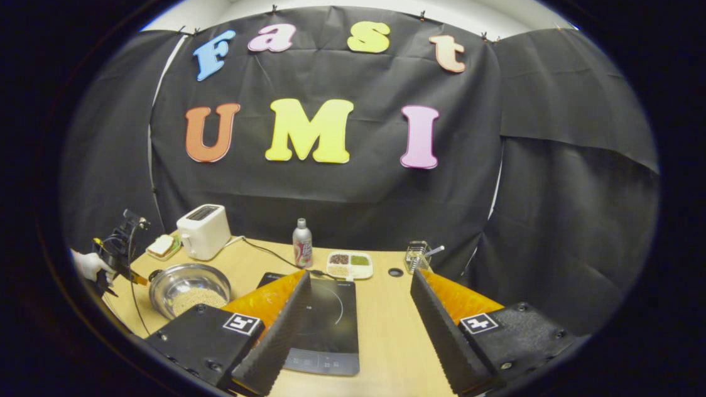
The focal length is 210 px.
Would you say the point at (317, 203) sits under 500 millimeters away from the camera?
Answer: No
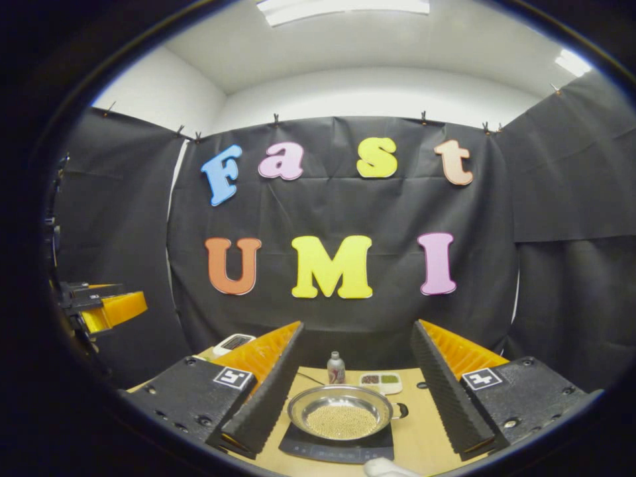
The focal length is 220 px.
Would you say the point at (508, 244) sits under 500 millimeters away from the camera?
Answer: No
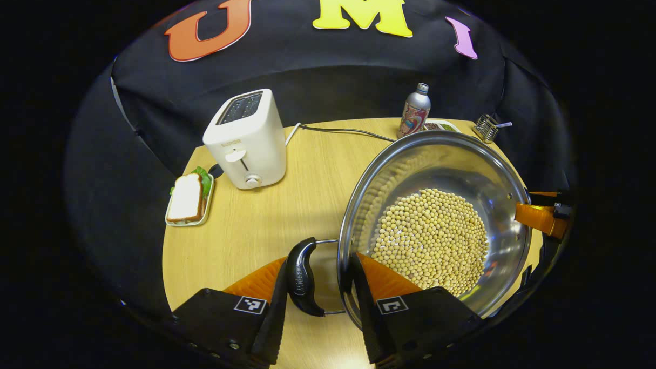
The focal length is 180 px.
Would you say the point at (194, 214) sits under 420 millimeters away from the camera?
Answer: Yes
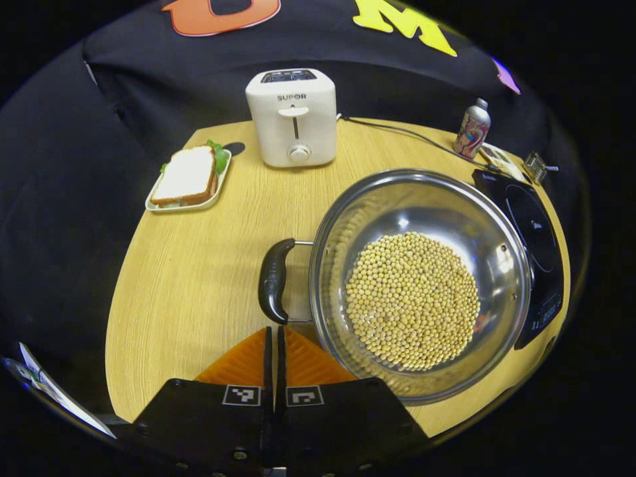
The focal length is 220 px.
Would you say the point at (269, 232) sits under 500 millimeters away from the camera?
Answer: Yes
